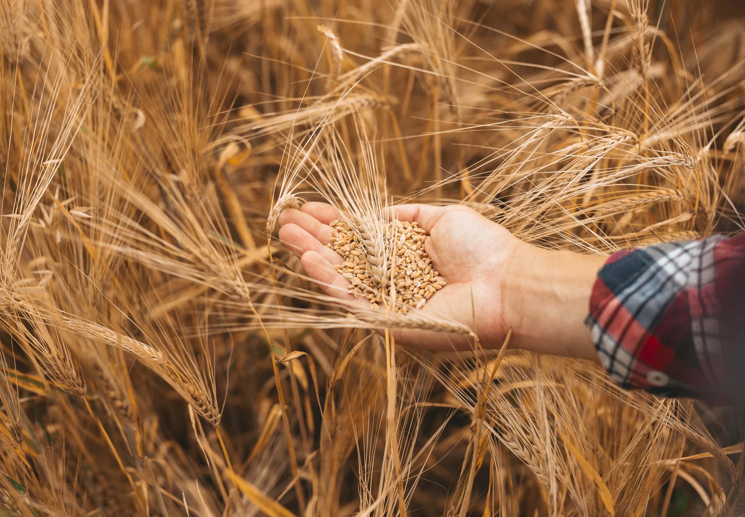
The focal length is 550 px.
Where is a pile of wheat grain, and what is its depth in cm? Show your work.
Location: (400, 271)
Opposite edges: (330, 241), (442, 288)
Size in pixels = sqrt((442 - 330)^2 + (288 - 241)^2) = 121 px
True size ≈ 9.5 cm
Distance = focal length * true size / size in pixels = 550 * 9.5 / 121 = 43.2 cm
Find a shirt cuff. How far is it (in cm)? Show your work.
Location: (657, 319)
Opposite edges: (651, 247), (663, 395)
Size in pixels = sqrt((663 - 651)^2 + (395 - 247)^2) = 148 px
True size ≈ 9.3 cm
Distance = focal length * true size / size in pixels = 550 * 9.3 / 148 = 34.6 cm
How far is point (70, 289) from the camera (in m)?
0.419
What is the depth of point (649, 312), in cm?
34.4
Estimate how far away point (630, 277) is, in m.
0.352
